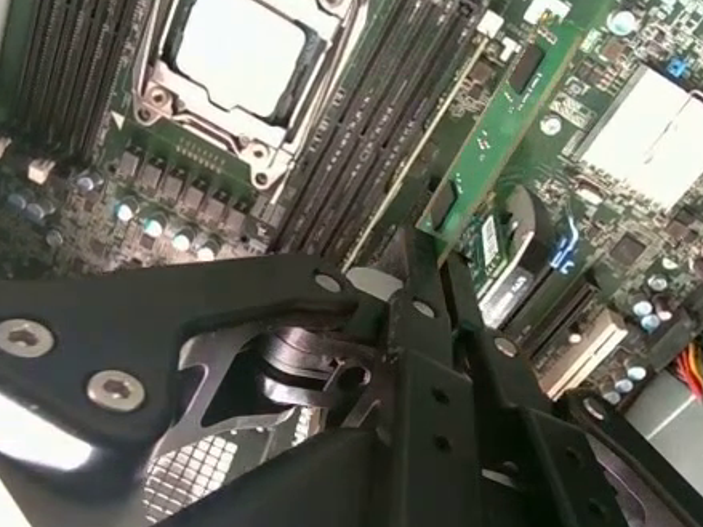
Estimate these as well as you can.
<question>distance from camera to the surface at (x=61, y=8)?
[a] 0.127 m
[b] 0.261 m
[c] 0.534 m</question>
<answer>b</answer>
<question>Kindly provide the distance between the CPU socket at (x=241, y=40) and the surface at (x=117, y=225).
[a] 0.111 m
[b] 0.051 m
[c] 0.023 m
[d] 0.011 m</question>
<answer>a</answer>
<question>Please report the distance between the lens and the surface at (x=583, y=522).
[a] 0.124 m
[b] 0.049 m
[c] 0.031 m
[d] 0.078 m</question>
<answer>d</answer>
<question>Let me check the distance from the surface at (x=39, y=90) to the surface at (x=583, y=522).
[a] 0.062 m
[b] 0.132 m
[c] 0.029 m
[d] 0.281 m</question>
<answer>d</answer>
